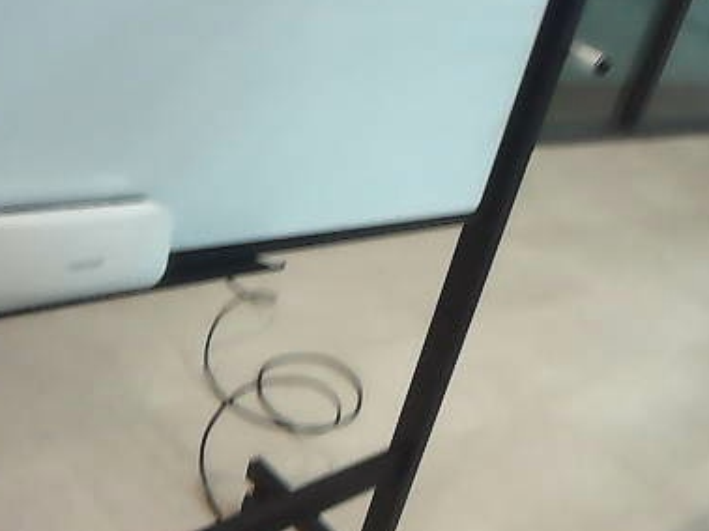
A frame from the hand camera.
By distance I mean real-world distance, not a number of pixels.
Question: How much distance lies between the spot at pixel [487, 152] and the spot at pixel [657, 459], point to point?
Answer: 1.115 m.

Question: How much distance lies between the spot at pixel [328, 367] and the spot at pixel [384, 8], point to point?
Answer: 1.154 m.

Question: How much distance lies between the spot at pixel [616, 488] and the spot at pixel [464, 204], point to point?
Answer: 0.962 m.

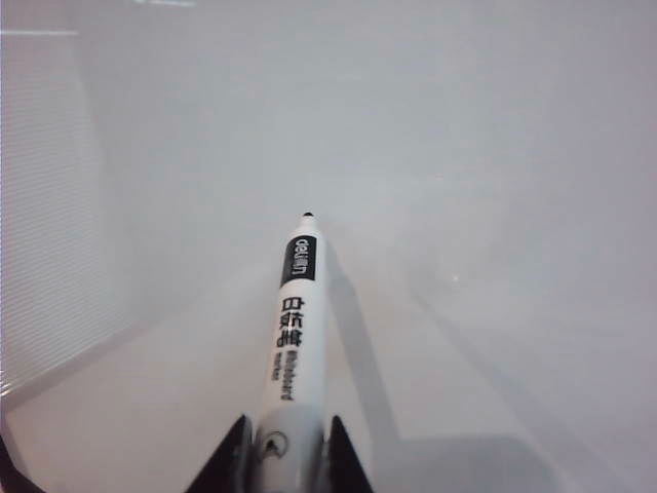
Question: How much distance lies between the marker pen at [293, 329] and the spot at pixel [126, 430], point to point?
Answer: 0.387 m.

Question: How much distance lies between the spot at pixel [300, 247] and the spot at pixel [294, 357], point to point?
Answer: 0.054 m.

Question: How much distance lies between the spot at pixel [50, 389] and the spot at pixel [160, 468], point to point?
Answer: 0.201 m.

